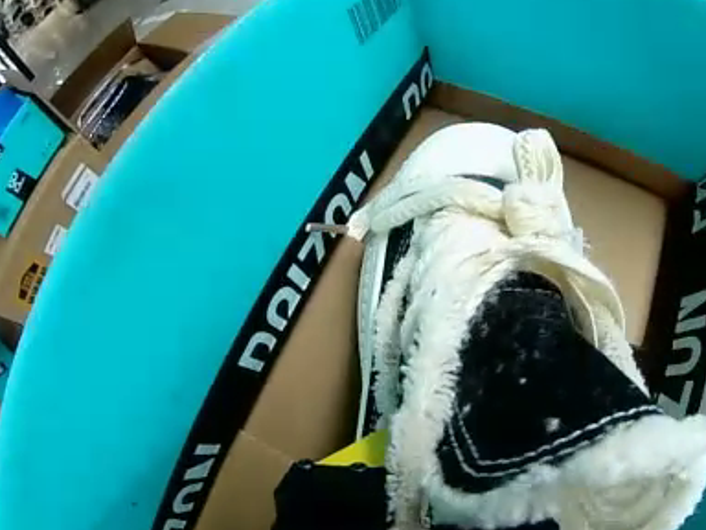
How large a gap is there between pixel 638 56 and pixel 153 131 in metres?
0.200

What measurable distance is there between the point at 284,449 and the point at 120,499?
97 millimetres

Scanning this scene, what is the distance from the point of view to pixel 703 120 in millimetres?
131

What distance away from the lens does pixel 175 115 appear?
0.092 metres

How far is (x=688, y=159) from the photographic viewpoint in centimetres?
15.7

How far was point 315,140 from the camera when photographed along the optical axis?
0.492 feet

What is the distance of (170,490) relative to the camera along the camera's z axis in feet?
0.437

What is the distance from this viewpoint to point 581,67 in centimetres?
15.6

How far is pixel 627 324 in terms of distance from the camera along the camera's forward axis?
175mm

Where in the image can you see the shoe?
(497, 317)

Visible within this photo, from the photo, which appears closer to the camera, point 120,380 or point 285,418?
point 120,380

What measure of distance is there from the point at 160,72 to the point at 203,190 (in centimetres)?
155.4

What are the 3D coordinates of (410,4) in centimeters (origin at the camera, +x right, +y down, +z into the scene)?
(2.4, -13.5, 16.7)

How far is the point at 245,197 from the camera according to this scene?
0.129 metres

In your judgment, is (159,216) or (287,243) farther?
(287,243)

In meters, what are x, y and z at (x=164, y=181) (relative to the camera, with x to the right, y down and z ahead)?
(-0.053, -0.023, 0.097)

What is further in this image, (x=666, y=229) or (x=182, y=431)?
(x=666, y=229)

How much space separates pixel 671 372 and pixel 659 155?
0.420ft
